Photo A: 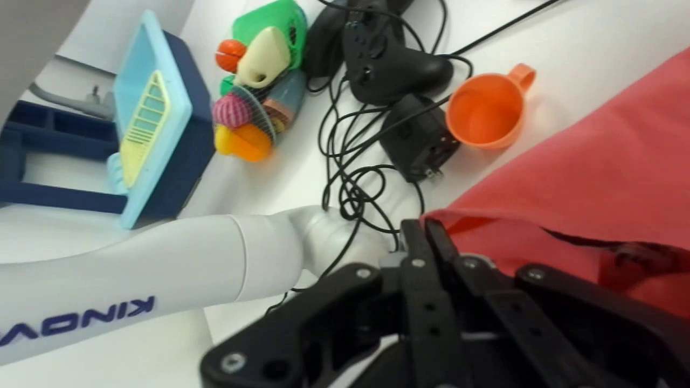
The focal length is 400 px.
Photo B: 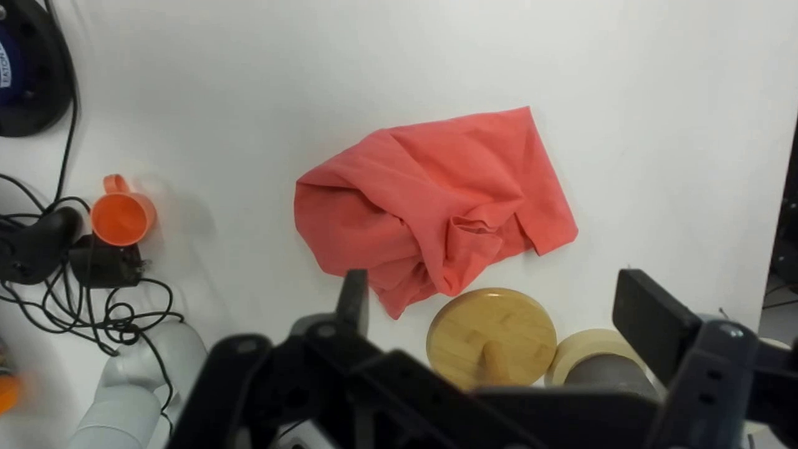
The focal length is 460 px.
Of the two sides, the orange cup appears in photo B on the left.
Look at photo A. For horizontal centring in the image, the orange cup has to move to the left.
